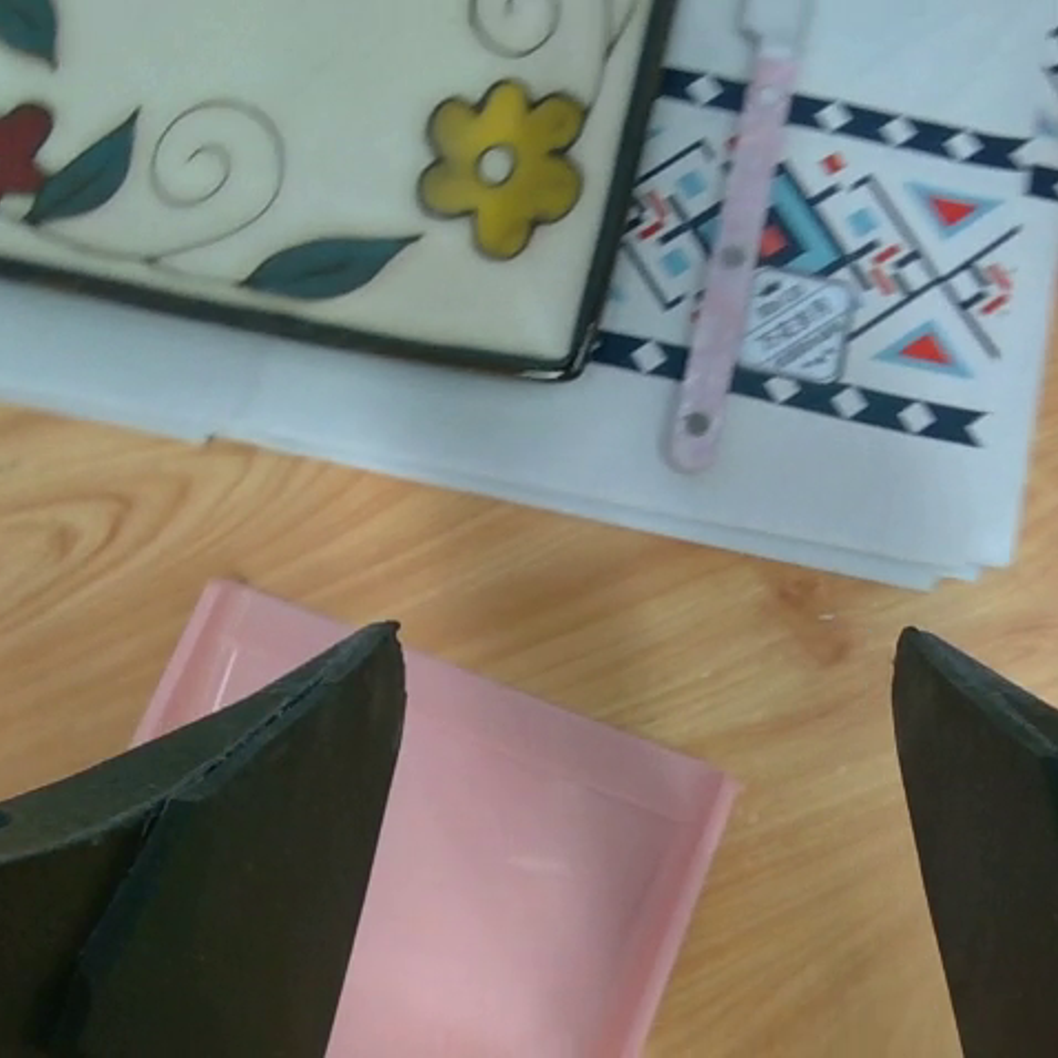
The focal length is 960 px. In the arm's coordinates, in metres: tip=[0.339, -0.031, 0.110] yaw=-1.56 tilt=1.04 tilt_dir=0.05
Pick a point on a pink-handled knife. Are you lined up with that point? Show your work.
Pink-handled knife: pixel (711, 355)
Where the gripper would land if lowered vertically: (671, 659)
Error right in the picture: about 0.010 m
Error up in the picture: about 0.079 m
Picture right, in the arm's axes = (cos(yaw), sin(yaw)) = (cos(-1.56), sin(-1.56)) = (0.011, -1.000)
Picture up, in the arm's axes = (-sin(yaw), cos(yaw)) = (1.000, 0.011)
Move = error right * picture right + error up * picture up = 0.010 * (0.011, -1.000) + 0.079 * (1.000, 0.011) = (0.079, -0.009) m
New position = tip + move = (0.339, -0.031) + (0.079, -0.009) = (0.418, -0.040) m
Length of the move = sqrt(0.079^2 + (-0.009)^2) = 0.080 m
Lined up (within 0.02 m)? 0.080 >= 0.02, so no
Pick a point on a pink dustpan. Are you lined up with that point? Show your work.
Pink dustpan: pixel (556, 820)
Where the gripper would land if lowered vertically: (671, 659)
Error right in the picture: about -0.029 m
Error up in the picture: about -0.041 m
Picture right, in the arm's axes = (cos(yaw), sin(yaw)) = (cos(-1.56), sin(-1.56)) = (0.011, -1.000)
Picture up, in the arm's axes = (-sin(yaw), cos(yaw)) = (1.000, 0.011)
Move = error right * picture right + error up * picture up = -0.029 * (0.011, -1.000) + (-0.041) * (1.000, 0.011) = (-0.041, 0.029) m
New position = tip + move = (0.339, -0.031) + (-0.041, 0.029) = (0.298, -0.002) m
Length of the move = sqrt((-0.041)^2 + 0.029^2) = 0.050 m
Lined up (within 0.02 m)? 0.050 >= 0.02, so no
